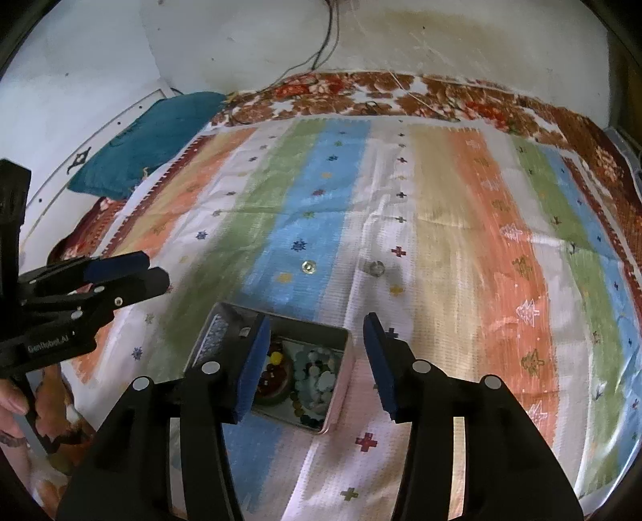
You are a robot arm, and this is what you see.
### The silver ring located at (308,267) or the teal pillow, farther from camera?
teal pillow

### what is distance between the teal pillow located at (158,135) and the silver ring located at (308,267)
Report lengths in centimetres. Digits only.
76.7

